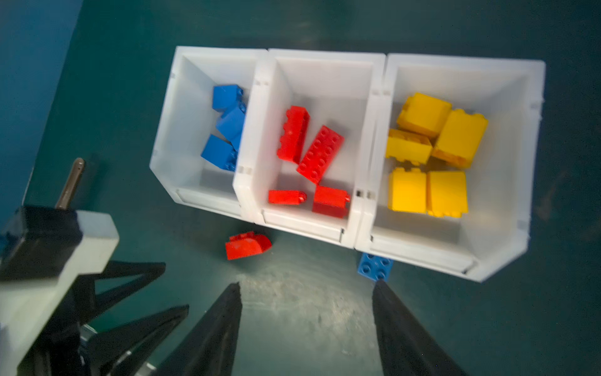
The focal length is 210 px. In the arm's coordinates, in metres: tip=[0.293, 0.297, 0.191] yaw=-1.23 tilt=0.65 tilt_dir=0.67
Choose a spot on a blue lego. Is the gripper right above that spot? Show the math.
Blue lego: at (374, 265)
Going straight down, the gripper lands at: (330, 242)
Offset right in the picture ≈ 0.048 m
Offset up in the picture ≈ -0.024 m
Picture right, in the arm's axes = (cos(yaw), sin(yaw)) = (cos(-1.23), sin(-1.23)) = (0.334, -0.942)
Picture up, in the arm's axes = (-sin(yaw), cos(yaw)) = (0.942, 0.334)
Move = offset right × picture right + offset up × picture up = 0.048 × (0.334, -0.942) + (-0.024) × (0.942, 0.334) = (-0.007, -0.053) m
Target = tip + move = (0.293, 0.297) + (-0.007, -0.053) = (0.286, 0.244) m
Distance to move = √((-0.007)² + (-0.053)²) = 0.053 m
Lined up (within 0.02 m)? 0.053 ≥ 0.02, so no
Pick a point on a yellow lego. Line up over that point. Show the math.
Yellow lego: at (424, 112)
Going straight down, the gripper lands at: (330, 242)
Offset right in the picture ≈ 0.103 m
Offset up in the picture ≈ 0.130 m
Picture right, in the arm's axes = (cos(yaw), sin(yaw)) = (cos(-1.23), sin(-1.23)) = (0.334, -0.942)
Picture up, in the arm's axes = (-sin(yaw), cos(yaw)) = (0.942, 0.334)
Move = offset right × picture right + offset up × picture up = 0.103 × (0.334, -0.942) + 0.130 × (0.942, 0.334) = (0.157, -0.054) m
Target = tip + move = (0.293, 0.297) + (0.157, -0.054) = (0.450, 0.243) m
Distance to move = √(0.157² + (-0.054)²) = 0.166 m
Already lined up (within 0.02 m)? 0.166 ≥ 0.02, so no
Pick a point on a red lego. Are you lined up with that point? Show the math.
Red lego: at (328, 141)
Going straight down, the gripper lands at: (330, 242)
Offset right in the picture ≈ -0.001 m
Offset up in the picture ≈ 0.111 m
Picture right, in the arm's axes = (cos(yaw), sin(yaw)) = (cos(-1.23), sin(-1.23)) = (0.334, -0.942)
Picture up, in the arm's axes = (-sin(yaw), cos(yaw)) = (0.942, 0.334)
Move = offset right × picture right + offset up × picture up = -0.001 × (0.334, -0.942) + 0.111 × (0.942, 0.334) = (0.104, 0.038) m
Target = tip + move = (0.293, 0.297) + (0.104, 0.038) = (0.397, 0.335) m
Distance to move = √(0.104² + 0.038²) = 0.111 m
Lined up (within 0.02 m)? 0.111 ≥ 0.02, so no
